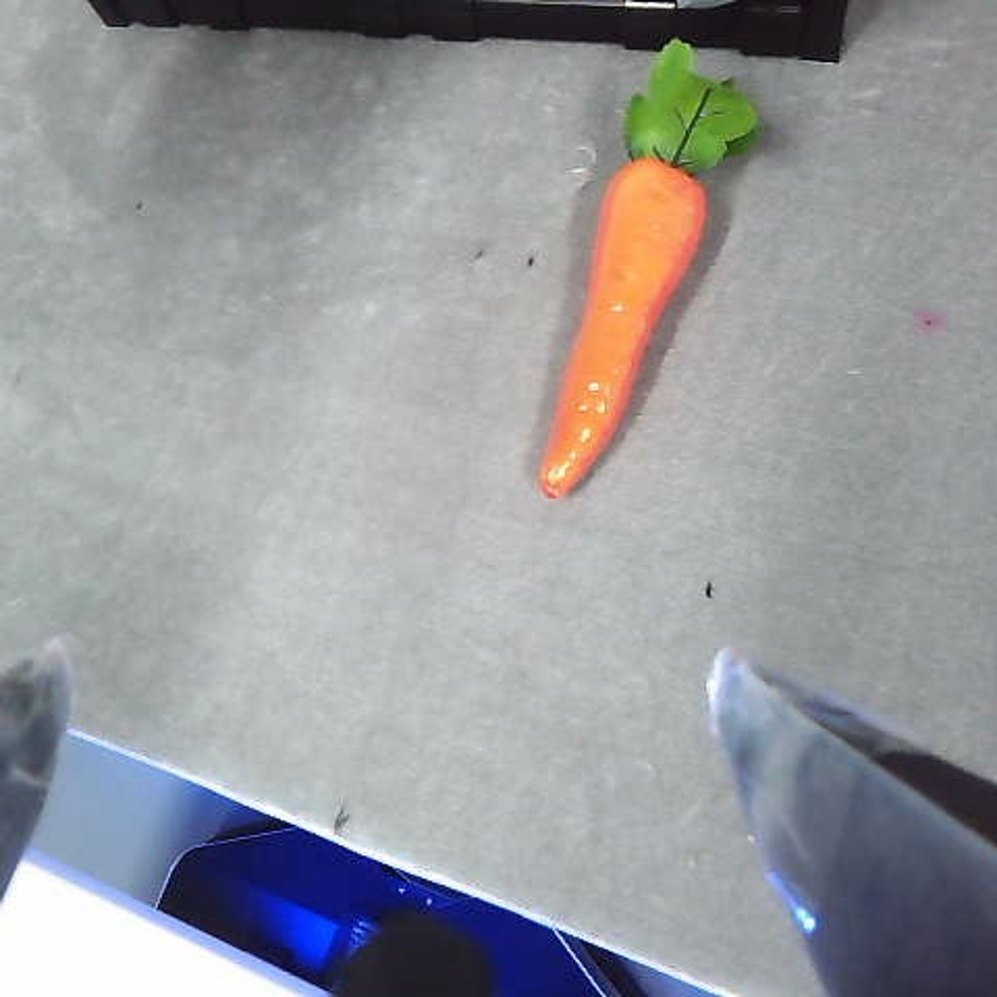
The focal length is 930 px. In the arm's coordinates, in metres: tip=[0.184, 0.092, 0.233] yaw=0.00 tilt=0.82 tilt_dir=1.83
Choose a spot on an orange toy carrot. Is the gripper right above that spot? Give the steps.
Orange toy carrot: at (626, 312)
Spot straight below the gripper: (558, 817)
Gap right in the image ≈ 0.040 m
Gap up in the image ≈ 0.182 m
Image right, in the arm's axes = (cos(yaw), sin(yaw)) = (cos(0.00), sin(0.00)) = (1.000, 0.000)
Image up, in the arm's axes = (-sin(yaw), cos(yaw)) = (0.000, 1.000)
Move = gap right × image right + gap up × image up = 0.040 × (1.000, 0.000) + 0.182 × (0.000, 1.000) = (0.040, 0.182) m
New position = tip + move = (0.184, 0.092) + (0.040, 0.182) = (0.224, 0.274) m
Distance to move = √(0.040² + 0.182²) = 0.186 m
Lined up (within 0.02 m)? 0.186 ≥ 0.02, so no
